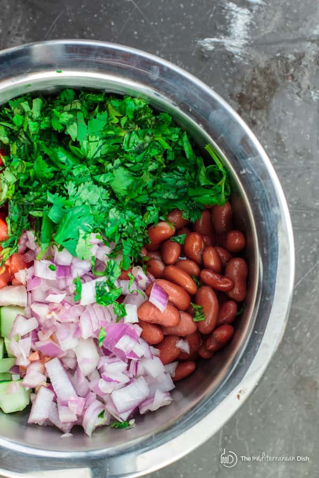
| the kidney bean at (x=208, y=309) length estimate | 0.7 inches |
| the kidney bean at (x=208, y=309)_width | 0.3 inches |
| width (the chopped red onion at (x=60, y=381)) | 0.3 inches |
| approx. length of the pile of kidney beans at (x=182, y=289) | 2.7 inches |
